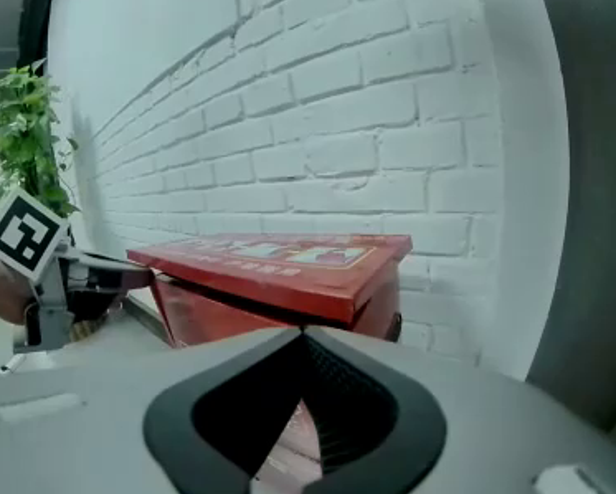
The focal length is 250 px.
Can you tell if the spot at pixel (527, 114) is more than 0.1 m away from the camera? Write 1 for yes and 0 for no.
1

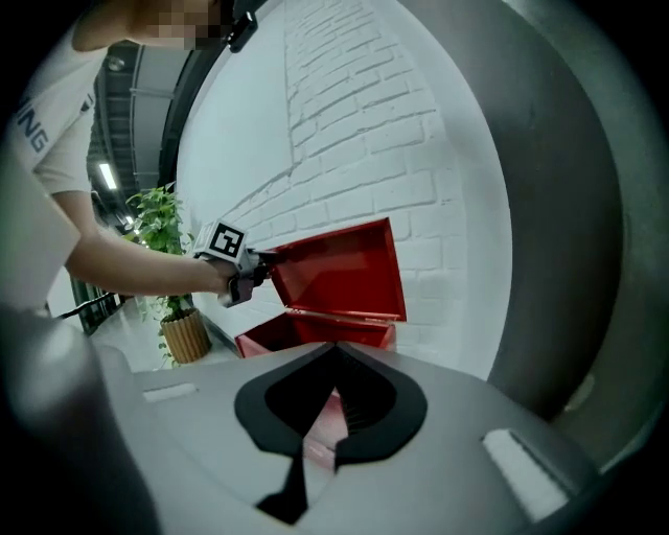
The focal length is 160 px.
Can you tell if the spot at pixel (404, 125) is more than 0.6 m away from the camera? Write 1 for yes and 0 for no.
0

